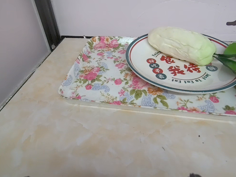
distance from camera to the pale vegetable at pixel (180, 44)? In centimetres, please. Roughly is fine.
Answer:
Estimated at 29 cm.
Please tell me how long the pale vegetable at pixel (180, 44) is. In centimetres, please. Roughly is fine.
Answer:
Maybe 12 cm.
